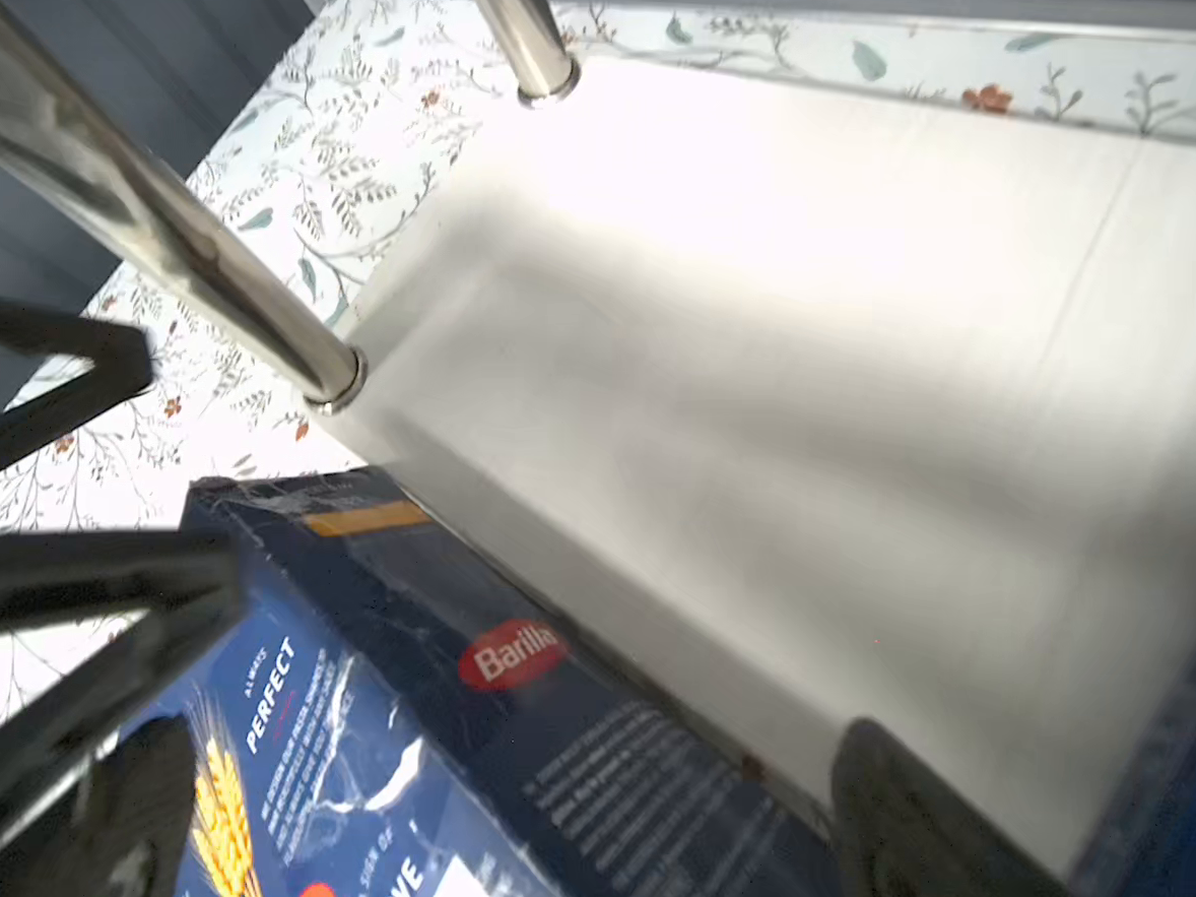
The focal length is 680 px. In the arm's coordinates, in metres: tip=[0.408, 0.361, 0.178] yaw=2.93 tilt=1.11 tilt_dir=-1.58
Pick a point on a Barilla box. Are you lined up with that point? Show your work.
Barilla box: pixel (462, 821)
Spot straight below the gripper: (602, 788)
Error right in the picture ≈ -0.019 m
Error up in the picture ≈ -0.005 m
Picture right, in the arm's axes = (cos(yaw), sin(yaw)) = (cos(2.93), sin(2.93)) = (-0.978, 0.210)
Picture up, in the arm's axes = (-sin(yaw), cos(yaw)) = (-0.210, -0.978)
Move = error right · picture right + error up · picture up = -0.019 · (-0.978, 0.210) + (-0.005) · (-0.210, -0.978) = (0.020, 0.001) m
Target = tip + move = (0.408, 0.361) + (0.020, 0.001) = (0.428, 0.362) m
Length of the move = √(0.020² + 0.001²) = 0.02002 m
Lined up (within 0.02 m)? 0.02002 ≥ 0.02, so no
